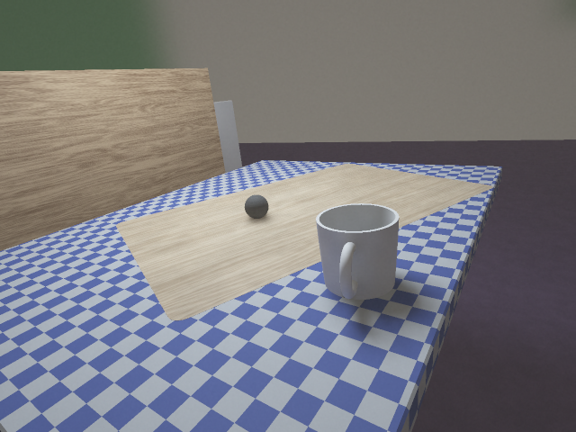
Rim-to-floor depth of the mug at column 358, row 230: 3 inches
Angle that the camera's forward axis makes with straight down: 70 degrees
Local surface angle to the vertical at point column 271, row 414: 90 degrees
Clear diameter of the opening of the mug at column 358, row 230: 3 inches
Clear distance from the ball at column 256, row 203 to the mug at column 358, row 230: 8 inches
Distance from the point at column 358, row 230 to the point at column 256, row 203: 8 inches
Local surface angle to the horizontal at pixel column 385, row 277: 86 degrees
